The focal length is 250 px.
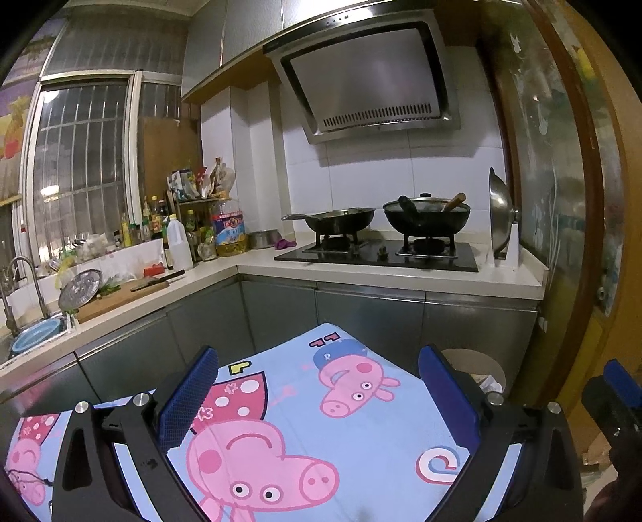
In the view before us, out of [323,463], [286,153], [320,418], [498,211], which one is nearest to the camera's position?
[323,463]

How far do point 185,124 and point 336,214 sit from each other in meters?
1.25

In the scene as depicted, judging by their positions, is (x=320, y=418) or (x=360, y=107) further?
(x=360, y=107)

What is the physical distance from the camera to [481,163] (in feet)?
2.79

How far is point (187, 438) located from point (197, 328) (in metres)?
0.59

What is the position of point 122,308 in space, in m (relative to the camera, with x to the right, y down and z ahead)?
(-0.639, 0.109, 0.619)

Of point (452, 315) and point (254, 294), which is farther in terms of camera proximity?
point (254, 294)

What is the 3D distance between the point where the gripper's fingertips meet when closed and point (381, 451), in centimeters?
31.1

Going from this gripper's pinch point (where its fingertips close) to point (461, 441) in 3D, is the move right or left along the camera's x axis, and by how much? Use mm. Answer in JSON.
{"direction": "right", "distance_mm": 52}

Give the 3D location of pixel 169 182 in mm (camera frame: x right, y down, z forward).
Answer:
(-802, -503, 1097)

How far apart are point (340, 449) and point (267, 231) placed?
1.18m

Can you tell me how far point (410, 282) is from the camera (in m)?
0.67

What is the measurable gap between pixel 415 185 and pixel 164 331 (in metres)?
1.23

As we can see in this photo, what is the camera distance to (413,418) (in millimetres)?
350

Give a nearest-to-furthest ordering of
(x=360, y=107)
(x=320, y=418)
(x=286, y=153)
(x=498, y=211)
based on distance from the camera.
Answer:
1. (x=320, y=418)
2. (x=498, y=211)
3. (x=360, y=107)
4. (x=286, y=153)

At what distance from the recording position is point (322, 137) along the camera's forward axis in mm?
1080

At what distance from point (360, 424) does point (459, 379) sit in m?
0.35

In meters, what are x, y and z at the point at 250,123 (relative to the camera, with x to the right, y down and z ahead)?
(-0.408, -0.938, 1.277)

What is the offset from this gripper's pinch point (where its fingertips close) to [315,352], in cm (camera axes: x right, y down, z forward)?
(-0.2, 14.8, 43.4)

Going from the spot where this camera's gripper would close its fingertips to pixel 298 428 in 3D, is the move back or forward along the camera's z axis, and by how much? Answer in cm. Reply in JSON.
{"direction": "forward", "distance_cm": 23.1}

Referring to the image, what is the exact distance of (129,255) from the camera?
979mm

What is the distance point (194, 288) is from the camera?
2.757 ft

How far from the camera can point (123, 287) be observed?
809mm

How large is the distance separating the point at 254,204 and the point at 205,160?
47.8 cm

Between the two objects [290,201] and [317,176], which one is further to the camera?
[290,201]

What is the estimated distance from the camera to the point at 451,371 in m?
0.08

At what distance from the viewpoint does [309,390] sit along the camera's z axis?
1.481 ft
